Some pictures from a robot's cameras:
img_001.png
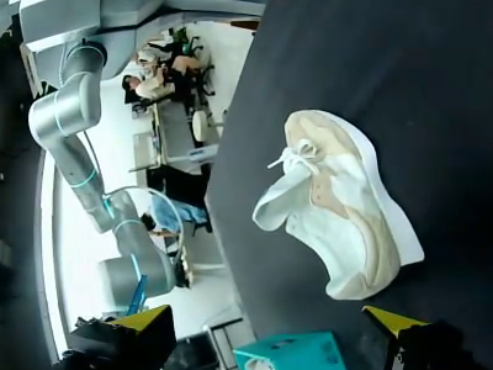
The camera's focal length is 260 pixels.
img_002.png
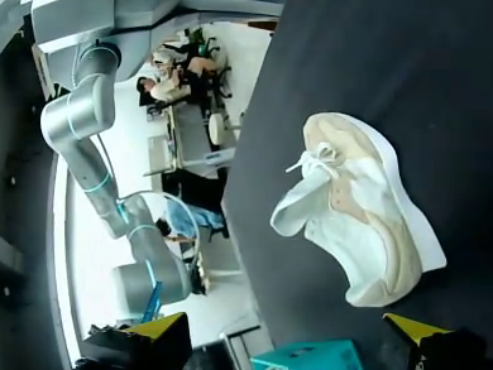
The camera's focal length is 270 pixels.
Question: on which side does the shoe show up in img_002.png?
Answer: right

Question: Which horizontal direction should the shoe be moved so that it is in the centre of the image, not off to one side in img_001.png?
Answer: left

